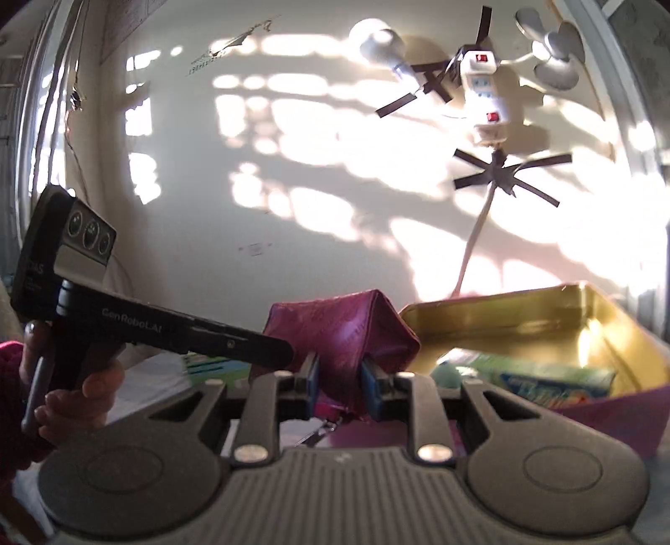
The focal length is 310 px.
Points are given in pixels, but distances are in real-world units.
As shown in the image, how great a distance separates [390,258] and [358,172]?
0.548ft

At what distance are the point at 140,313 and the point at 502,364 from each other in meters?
0.29

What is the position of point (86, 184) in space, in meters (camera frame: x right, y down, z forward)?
(-0.834, -0.338, 0.708)

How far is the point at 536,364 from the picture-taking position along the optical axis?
0.828 ft

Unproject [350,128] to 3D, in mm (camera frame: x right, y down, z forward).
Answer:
(11, -295, 523)

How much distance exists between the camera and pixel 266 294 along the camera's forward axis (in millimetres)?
666

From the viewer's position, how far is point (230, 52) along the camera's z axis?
0.54 meters

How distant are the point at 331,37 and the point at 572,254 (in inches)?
24.53

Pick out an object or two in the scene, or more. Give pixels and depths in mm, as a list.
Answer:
- blue-and-green packet (545, 377): 232 mm
- white power strip (486, 84): 393 mm

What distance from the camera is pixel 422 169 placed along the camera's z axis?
1.658 ft

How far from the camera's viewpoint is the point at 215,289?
0.71 m

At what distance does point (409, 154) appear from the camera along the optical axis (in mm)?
505

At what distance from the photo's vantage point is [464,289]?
21.04 inches

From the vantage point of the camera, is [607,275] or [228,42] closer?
[607,275]

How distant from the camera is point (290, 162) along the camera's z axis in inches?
22.59

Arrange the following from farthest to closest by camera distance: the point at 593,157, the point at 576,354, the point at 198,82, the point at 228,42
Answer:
the point at 198,82, the point at 228,42, the point at 593,157, the point at 576,354

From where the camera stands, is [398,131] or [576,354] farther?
[398,131]

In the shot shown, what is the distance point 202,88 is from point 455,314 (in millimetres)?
750
